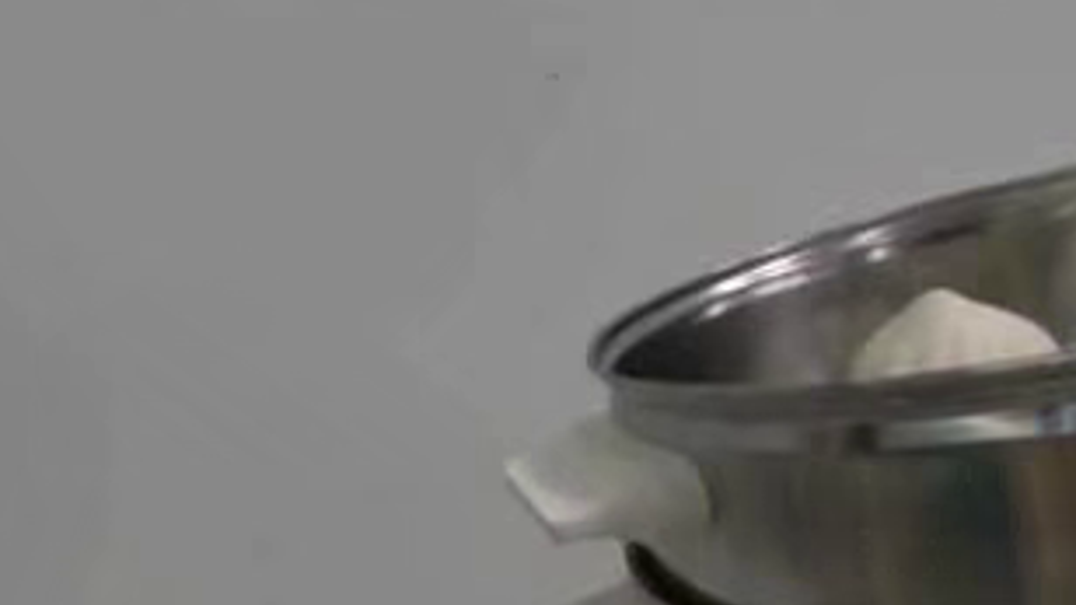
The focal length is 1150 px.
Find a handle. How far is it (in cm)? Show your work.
Position in the image: (609, 487)
Edges: (528, 509), (681, 458)
Apparent span = sqrt((681 - 528)^2 + (509 - 458)^2) = 161 px
True span ≈ 4.5 cm
Distance from the camera = focal length * true span / apparent span = 1150 * 4.5 / 161 = 32.1 cm
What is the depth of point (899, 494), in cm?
26.5
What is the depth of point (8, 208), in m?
0.62
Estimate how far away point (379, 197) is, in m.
0.63
